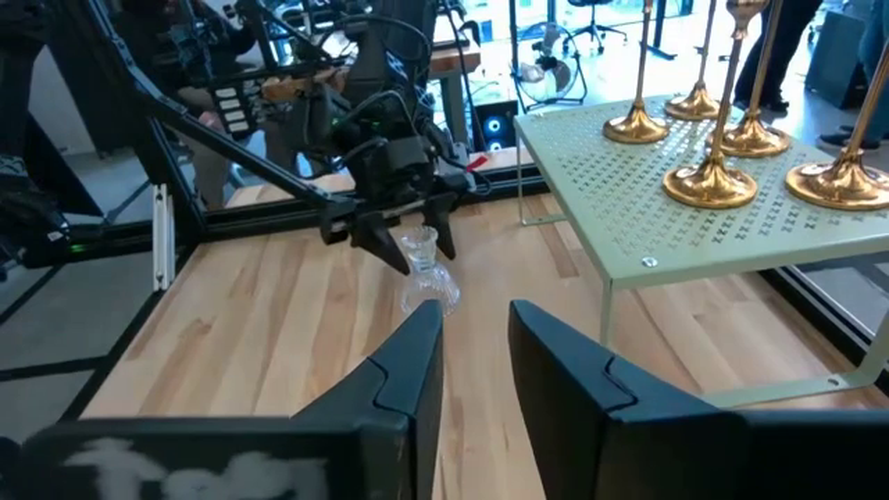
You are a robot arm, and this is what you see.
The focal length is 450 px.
Is the matt pale-green perforated metal stand @ (659, 242) neither left of the centre nor in the exact middle of the photo? Return JSON. Answer: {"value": "yes"}
Turn this photo upside down. Is the short gold candlestick @ (752, 140) then to the right or left of the gripper? Return JSON. Answer: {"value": "left"}
